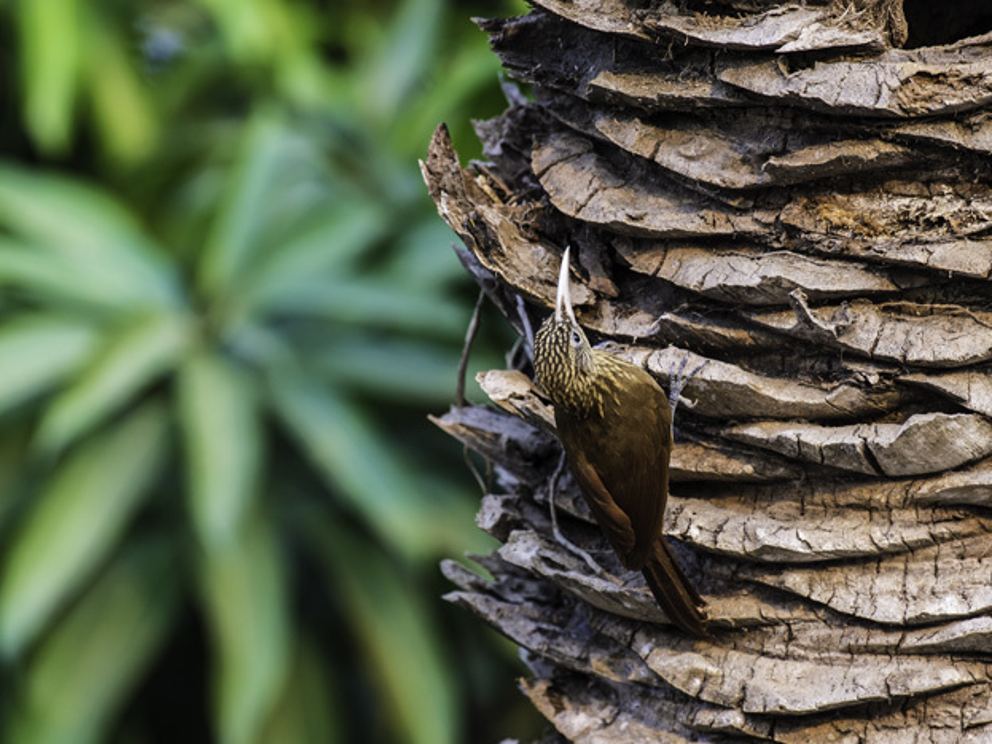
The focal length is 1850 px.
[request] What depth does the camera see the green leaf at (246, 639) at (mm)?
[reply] 1665
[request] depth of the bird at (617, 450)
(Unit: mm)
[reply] 821
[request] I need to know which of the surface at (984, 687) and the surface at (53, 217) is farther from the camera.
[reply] surface at (53, 217)
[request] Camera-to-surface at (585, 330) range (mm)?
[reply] 823
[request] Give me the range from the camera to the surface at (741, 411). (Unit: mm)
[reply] 775
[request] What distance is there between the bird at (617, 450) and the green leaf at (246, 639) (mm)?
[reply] 926
